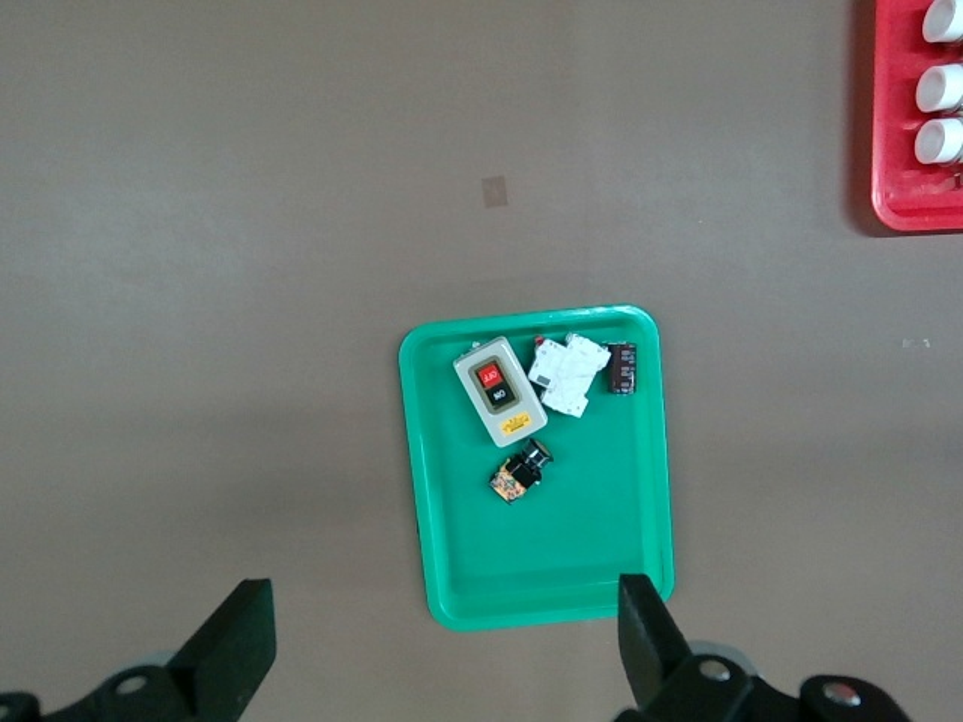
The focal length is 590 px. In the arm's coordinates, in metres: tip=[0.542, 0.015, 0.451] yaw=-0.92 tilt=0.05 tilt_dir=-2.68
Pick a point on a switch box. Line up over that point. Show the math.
Switch box: at (494, 396)
Spot straight below the gripper: (479, 375)
Error right in the picture ≈ 0.013 m
Error up in the picture ≈ -0.021 m
Picture right, in the arm's axes = (cos(yaw), sin(yaw)) = (cos(-0.92), sin(-0.92)) = (0.606, -0.796)
Picture up, in the arm's axes = (-sin(yaw), cos(yaw)) = (0.796, 0.606)
Move = error right * picture right + error up * picture up = 0.013 * (0.606, -0.796) + (-0.021) * (0.796, 0.606) = (-0.009, -0.023) m
Goal = tip + move = (0.542, 0.015) + (-0.009, -0.023) = (0.533, -0.008) m
Length of the move = sqrt((-0.009)^2 + (-0.023)^2) = 0.025 m
Lined up before the move (within 0.02 m)? 0.025 >= 0.02, so no
